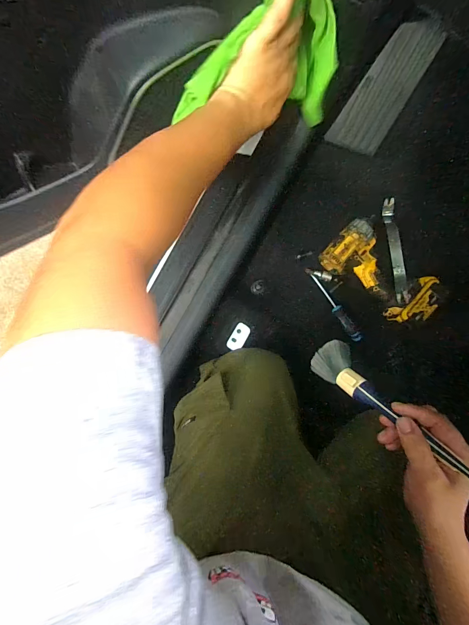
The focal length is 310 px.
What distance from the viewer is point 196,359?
60.0 cm

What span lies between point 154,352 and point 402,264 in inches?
23.50

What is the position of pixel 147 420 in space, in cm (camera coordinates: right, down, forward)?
(-5.1, 6.2, 18.1)

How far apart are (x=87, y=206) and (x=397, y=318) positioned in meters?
0.609

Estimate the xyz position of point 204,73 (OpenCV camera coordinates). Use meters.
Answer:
(-0.034, -0.264, 0.345)

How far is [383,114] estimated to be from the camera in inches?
24.41

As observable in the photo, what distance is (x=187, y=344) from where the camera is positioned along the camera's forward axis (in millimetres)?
586

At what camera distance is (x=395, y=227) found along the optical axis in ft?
2.145

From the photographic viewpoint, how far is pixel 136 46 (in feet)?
1.076

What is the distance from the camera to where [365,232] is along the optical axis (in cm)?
63.5

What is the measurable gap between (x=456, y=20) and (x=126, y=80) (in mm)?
521

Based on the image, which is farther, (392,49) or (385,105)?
(385,105)

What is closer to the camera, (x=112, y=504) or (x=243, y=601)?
(x=112, y=504)

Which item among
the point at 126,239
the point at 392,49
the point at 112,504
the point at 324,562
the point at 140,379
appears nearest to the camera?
the point at 112,504

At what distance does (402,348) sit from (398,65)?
20.85 inches

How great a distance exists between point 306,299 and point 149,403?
1.836ft

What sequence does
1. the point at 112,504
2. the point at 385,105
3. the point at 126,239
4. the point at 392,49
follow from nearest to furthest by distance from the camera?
the point at 112,504 → the point at 126,239 → the point at 392,49 → the point at 385,105

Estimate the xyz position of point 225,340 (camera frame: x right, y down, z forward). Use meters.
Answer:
(-0.018, 0.056, 0.636)

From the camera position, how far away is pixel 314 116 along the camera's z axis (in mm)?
482

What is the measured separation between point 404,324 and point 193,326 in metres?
0.434

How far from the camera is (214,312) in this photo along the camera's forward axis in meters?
0.610

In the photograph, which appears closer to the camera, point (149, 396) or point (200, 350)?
point (149, 396)

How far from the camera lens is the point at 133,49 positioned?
1.078 feet
